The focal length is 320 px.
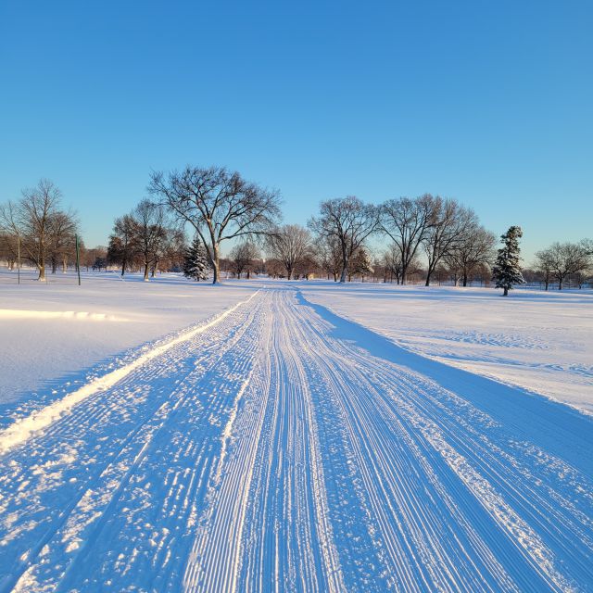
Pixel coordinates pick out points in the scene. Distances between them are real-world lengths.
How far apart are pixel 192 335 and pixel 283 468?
20.1 feet

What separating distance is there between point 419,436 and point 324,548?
185 centimetres

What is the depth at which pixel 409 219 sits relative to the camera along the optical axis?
151 feet

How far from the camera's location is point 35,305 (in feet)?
40.0

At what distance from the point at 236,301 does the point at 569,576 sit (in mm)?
17519

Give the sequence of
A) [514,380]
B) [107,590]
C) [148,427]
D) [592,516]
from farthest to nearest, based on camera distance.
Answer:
[514,380], [148,427], [592,516], [107,590]

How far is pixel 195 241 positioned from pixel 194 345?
173ft

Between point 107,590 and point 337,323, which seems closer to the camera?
point 107,590

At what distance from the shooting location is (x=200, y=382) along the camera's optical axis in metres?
4.89

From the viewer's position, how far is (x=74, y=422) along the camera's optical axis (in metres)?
3.49

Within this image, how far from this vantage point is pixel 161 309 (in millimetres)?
13359

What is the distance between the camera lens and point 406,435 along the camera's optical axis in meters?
3.46

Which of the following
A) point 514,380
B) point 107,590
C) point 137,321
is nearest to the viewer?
point 107,590

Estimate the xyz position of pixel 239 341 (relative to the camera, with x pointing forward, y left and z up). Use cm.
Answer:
(789, 142, -112)

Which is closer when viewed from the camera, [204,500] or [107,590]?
[107,590]

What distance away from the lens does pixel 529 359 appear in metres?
6.86

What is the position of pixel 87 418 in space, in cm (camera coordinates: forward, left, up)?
(360, 238, -139)

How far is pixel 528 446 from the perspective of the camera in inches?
129

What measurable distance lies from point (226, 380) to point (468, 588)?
3.84m

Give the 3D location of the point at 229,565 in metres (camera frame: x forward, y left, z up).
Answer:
(1.87, 0.40, -1.59)

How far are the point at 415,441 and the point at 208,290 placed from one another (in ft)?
87.2

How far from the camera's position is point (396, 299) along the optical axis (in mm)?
25500

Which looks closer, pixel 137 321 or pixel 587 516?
pixel 587 516
